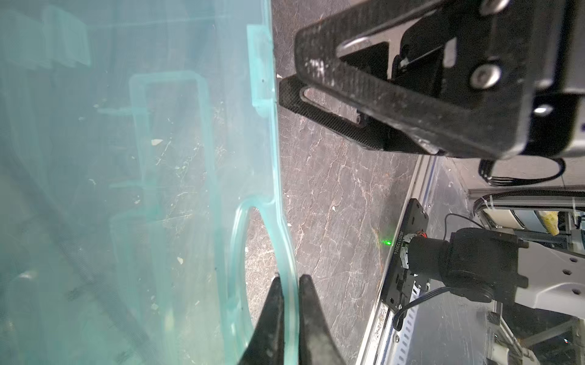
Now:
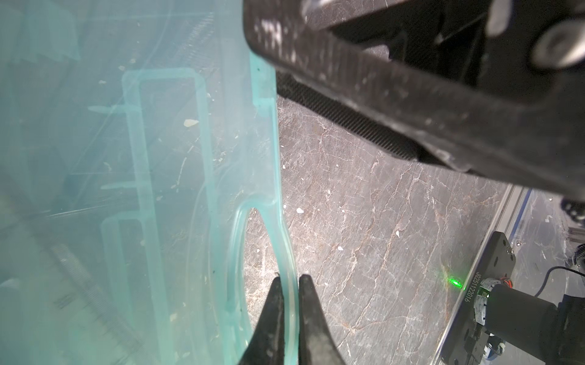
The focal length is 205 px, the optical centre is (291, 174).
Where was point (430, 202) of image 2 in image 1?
[356, 182]
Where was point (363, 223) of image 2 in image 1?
[305, 203]
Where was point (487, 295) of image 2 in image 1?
[407, 245]
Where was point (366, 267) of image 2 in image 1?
[311, 237]
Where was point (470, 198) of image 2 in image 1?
[388, 176]
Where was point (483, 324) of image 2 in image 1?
[407, 268]
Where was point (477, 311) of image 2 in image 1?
[403, 259]
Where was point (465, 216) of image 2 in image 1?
[385, 189]
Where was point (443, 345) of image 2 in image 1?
[382, 290]
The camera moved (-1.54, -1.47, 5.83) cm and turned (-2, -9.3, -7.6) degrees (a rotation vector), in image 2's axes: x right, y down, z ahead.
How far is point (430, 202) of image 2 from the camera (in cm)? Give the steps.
Same point in image 1: (356, 182)
Lens distortion: small
With the camera's turn undone = (356, 182) rotated by (2, 9.3, 7.6) degrees = (393, 187)
Disparity in x = 393 - 430 = -37 px
Pixels from centre = 393 - 291 = 102 px
Depth = (focal length × move right - pixels from centre × move ahead) / disparity = (205 × (-1.54) - 102 × 5.83) / (-37) = (-315.7 - 594.66) / (-37) = -910.36 / (-37) = 24.6 cm
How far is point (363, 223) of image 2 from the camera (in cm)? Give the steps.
Same point in image 1: (305, 203)
Lens distortion: small
With the camera's turn undone = (305, 203) rotated by (2, 9.3, 7.6) degrees = (335, 200)
Disparity in x = 335 - 363 = -28 px
Pixels from centre = 335 - 291 = 44 px
Depth = (focal length × move right - pixels from centre × move ahead) / disparity = (205 × (-1.54) - 44 × 5.83) / (-28) = (-315.7 - 256.52) / (-28) = -572.22 / (-28) = 20.4 cm
